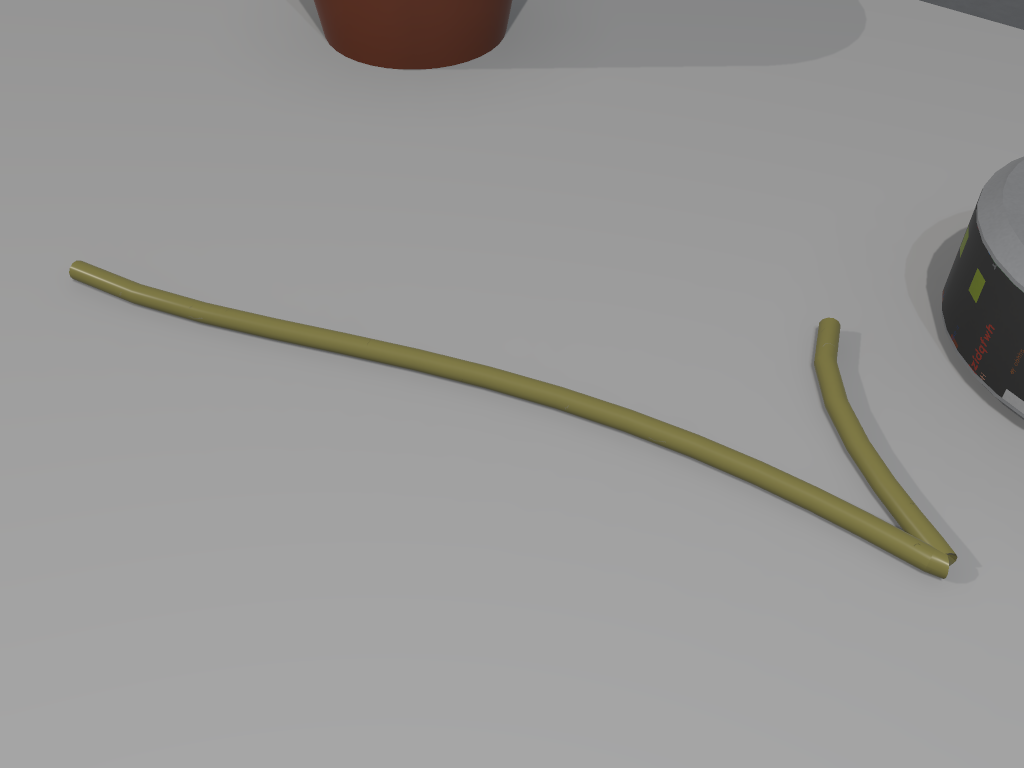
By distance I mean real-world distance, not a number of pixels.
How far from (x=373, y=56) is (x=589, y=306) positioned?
0.14 m

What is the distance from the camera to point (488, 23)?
33.9 cm

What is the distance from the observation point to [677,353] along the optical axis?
24.0 cm

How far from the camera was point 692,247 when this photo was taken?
270 millimetres

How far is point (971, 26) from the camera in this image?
0.37 meters

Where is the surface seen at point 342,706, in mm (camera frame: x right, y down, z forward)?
(-29, 55, 174)

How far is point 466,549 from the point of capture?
19.8 cm

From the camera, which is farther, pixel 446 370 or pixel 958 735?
pixel 446 370

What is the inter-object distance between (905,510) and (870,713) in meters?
0.04

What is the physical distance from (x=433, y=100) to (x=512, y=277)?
94 millimetres

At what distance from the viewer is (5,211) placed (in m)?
0.28

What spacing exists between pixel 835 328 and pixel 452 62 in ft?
0.55

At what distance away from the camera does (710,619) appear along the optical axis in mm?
187

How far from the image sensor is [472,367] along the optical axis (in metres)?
0.23

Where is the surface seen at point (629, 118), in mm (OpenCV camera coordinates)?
(37, -83, 318)

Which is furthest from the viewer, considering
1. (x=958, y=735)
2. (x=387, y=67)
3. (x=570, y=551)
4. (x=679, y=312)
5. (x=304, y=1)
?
(x=304, y=1)

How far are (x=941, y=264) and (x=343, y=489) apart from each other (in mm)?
166

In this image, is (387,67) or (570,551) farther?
(387,67)

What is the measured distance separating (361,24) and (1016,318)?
0.22 meters

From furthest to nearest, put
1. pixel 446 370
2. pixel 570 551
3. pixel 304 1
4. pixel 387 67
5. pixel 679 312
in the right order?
pixel 304 1, pixel 387 67, pixel 679 312, pixel 446 370, pixel 570 551

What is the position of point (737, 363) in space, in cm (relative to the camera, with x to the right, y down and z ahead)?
(5.2, -0.5, 23.7)

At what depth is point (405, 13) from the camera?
0.32 m
